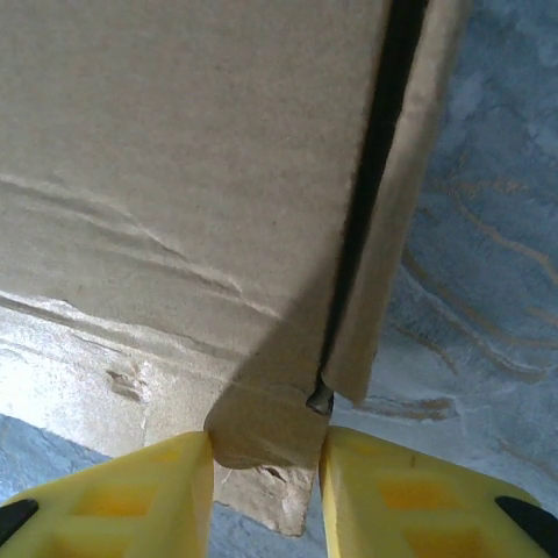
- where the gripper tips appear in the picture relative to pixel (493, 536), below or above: above
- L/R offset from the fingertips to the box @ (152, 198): 2.3 centimetres to the left
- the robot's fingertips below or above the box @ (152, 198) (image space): below
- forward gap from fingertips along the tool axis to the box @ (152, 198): 2.1 centimetres
